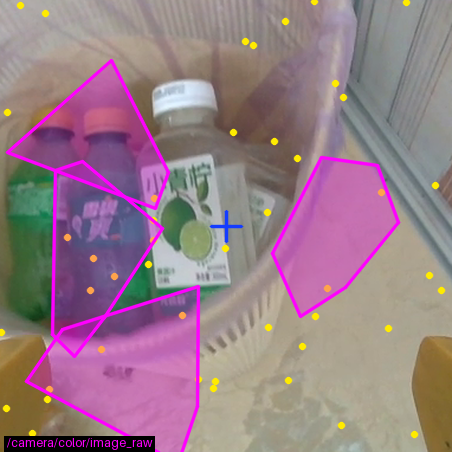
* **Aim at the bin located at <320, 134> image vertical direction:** up
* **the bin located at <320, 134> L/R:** right
